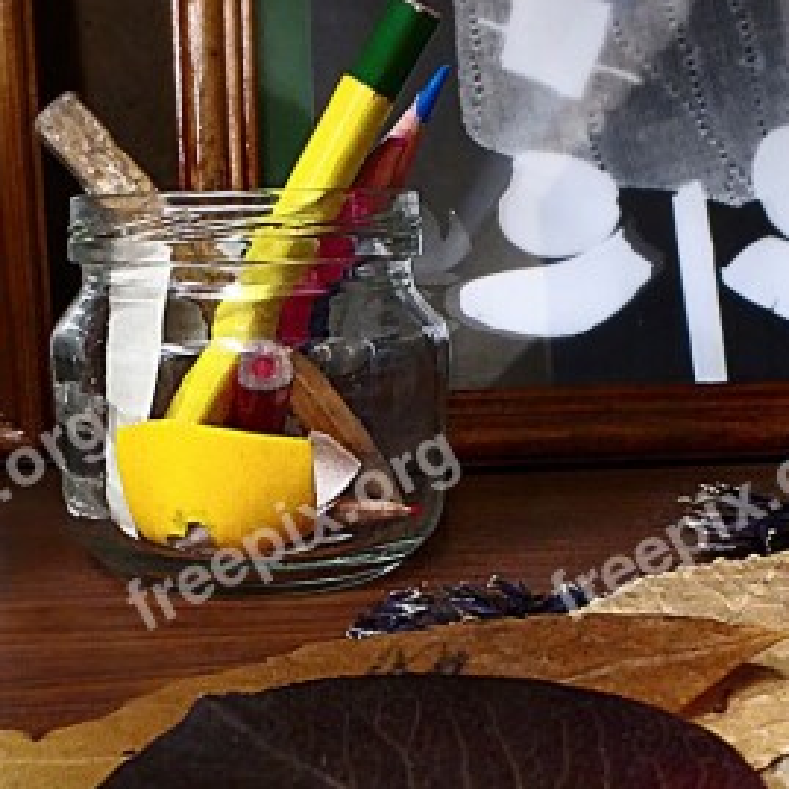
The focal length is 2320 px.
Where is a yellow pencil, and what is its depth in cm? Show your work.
Position in the image: (315, 206)
Endpoints: (186, 420), (417, 4)
Apparent span = √((417 - 186)² + (420 - 4)²) = 476 px
True span ≈ 7.7 cm
Depth = focal length × true span / apparent span = 2320 × 7.7 / 476 = 37.5 cm
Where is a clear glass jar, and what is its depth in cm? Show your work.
Position in the image: (253, 388)
Endpoints: (183, 195), (324, 585)
Apparent span = √((324 - 183)² + (585 - 195)²) = 415 px
True span ≈ 6.8 cm
Depth = focal length × true span / apparent span = 2320 × 6.8 / 415 = 38.0 cm
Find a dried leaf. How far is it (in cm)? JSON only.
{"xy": [95, 746], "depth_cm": 30.1}
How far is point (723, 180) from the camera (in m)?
0.476
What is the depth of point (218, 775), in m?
0.281
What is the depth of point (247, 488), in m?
0.368
